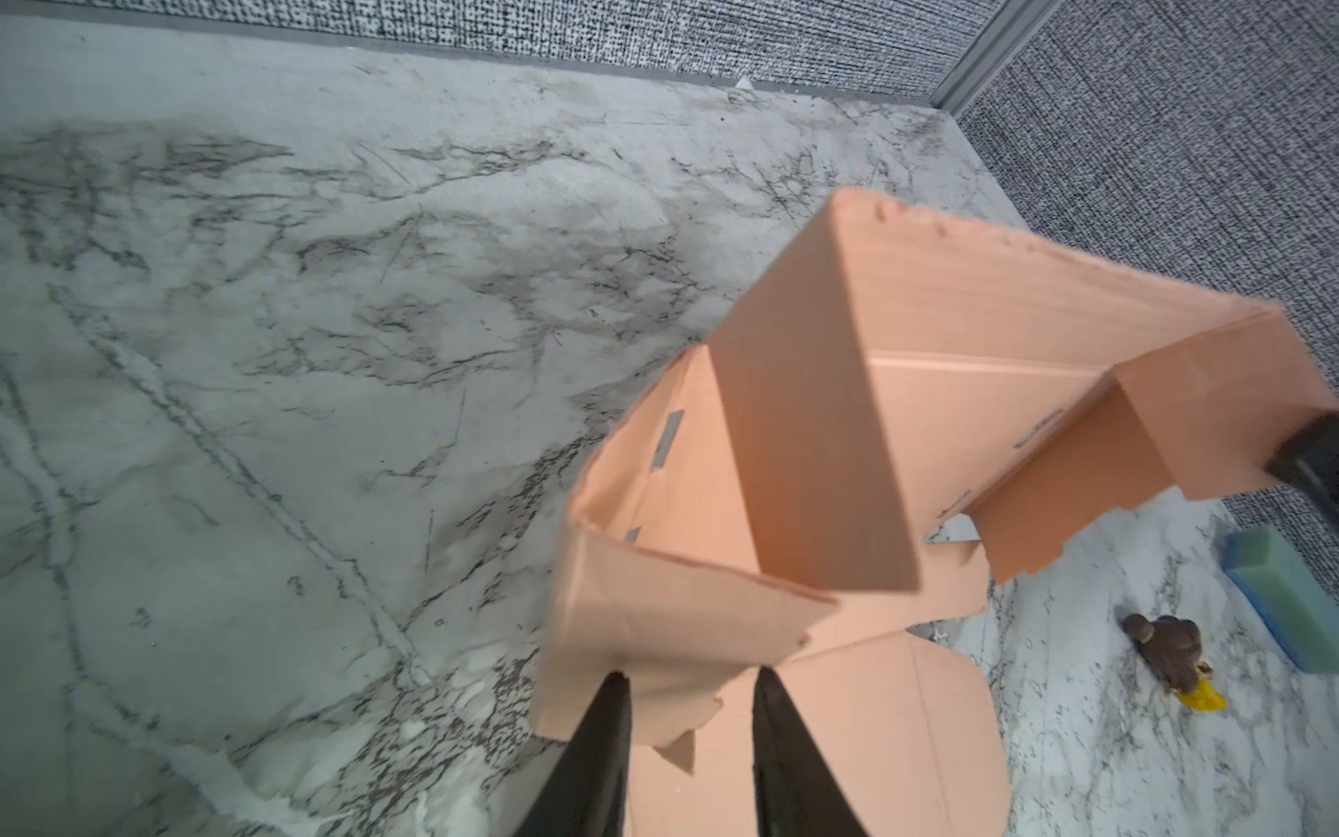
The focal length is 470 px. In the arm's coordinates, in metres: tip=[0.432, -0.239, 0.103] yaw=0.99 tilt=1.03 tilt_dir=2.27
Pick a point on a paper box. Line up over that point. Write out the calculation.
Paper box: at (1067, 385)
Where the gripper would land: (575, 693)
Gap right in the image ~ 0.116 m
Gap up in the image ~ 0.078 m
Image right, in the arm's axes = (cos(yaw), sin(yaw)) = (cos(0.99), sin(0.99)) = (0.549, 0.836)
Image up, in the arm's axes = (-sin(yaw), cos(yaw)) = (-0.836, 0.549)
Move = gap right * image right + gap up * image up = 0.116 * (0.549, 0.836) + 0.078 * (-0.836, 0.549) = (-0.002, 0.140) m
Target = tip + move = (0.432, -0.239) + (-0.002, 0.140) = (0.430, -0.099) m
Distance to move = sqrt((-0.002)**2 + 0.140**2) = 0.140 m
Lined up before the move (within 0.02 m)? 0.140 >= 0.02, so no
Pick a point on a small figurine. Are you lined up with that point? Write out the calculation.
Small figurine: at (1169, 637)
Where the gripper would land: (575, 693)
Gap right in the image ~ 0.384 m
Gap up in the image ~ 0.027 m
Image right, in the arm's axes = (cos(yaw), sin(yaw)) = (cos(0.99), sin(0.99)) = (0.549, 0.836)
Image up, in the arm's axes = (-sin(yaw), cos(yaw)) = (-0.836, 0.549)
Move = gap right * image right + gap up * image up = 0.384 * (0.549, 0.836) + 0.027 * (-0.836, 0.549) = (0.188, 0.336) m
Target = tip + move = (0.432, -0.239) + (0.188, 0.336) = (0.620, 0.097) m
Distance to move = sqrt(0.188**2 + 0.336**2) = 0.385 m
Lined up (within 0.02 m)? 0.385 >= 0.02, so no
